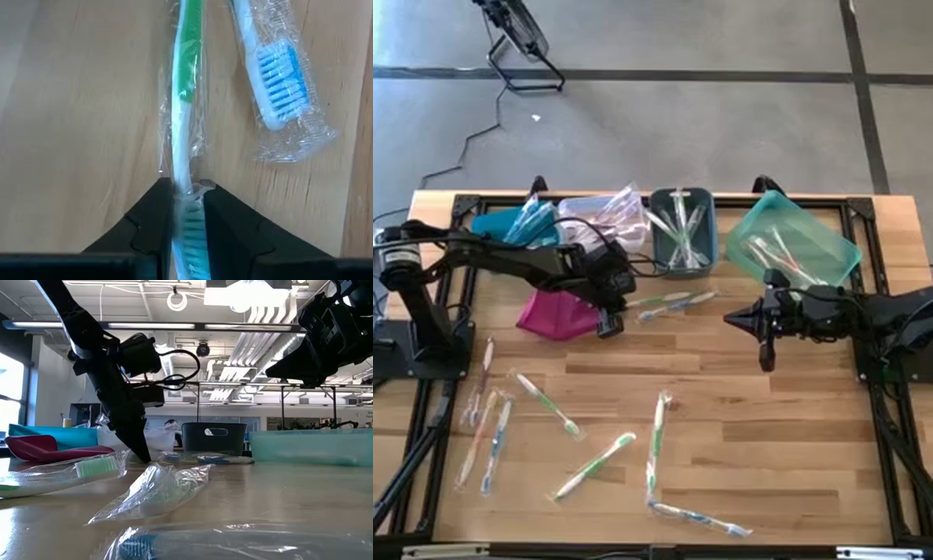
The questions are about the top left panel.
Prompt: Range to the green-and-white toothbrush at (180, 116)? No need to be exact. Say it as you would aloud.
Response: Ten centimetres.

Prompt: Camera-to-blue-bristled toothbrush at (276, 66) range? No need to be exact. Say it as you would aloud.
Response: Eleven centimetres.

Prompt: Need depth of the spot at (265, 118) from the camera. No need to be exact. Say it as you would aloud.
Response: Eleven centimetres.

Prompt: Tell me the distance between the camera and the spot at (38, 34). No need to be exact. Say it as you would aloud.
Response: Ten centimetres.

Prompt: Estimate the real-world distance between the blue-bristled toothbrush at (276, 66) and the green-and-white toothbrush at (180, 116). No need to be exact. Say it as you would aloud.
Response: Four centimetres.

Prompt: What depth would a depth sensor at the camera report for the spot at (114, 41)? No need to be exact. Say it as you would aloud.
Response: Eleven centimetres.

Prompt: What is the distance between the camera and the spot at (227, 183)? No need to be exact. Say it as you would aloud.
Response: Eleven centimetres.

